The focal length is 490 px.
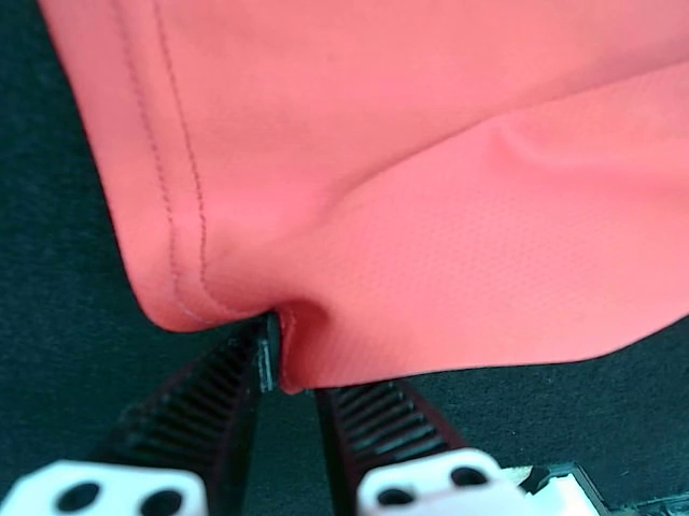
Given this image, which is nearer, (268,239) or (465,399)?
(268,239)

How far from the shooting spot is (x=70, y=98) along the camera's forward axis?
0.350 feet

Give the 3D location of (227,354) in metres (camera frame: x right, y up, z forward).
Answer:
(-0.023, -0.023, 0.108)

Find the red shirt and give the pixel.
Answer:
(430, 216)

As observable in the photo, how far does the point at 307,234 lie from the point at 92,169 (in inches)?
2.08

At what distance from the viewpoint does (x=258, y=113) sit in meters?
0.11

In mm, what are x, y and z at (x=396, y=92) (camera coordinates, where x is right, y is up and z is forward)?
(16, 38, 118)

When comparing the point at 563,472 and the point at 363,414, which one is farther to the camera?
the point at 563,472

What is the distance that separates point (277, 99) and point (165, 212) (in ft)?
0.12

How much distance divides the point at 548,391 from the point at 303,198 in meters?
0.13

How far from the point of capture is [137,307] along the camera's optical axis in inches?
5.41

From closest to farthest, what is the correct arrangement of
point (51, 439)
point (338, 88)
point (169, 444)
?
1. point (169, 444)
2. point (338, 88)
3. point (51, 439)

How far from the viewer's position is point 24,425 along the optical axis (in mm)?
157

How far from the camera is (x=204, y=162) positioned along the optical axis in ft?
0.38

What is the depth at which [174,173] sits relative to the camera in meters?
0.11

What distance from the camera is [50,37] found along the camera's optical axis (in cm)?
10.0

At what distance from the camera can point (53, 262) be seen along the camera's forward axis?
12.8cm

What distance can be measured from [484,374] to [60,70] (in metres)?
0.16
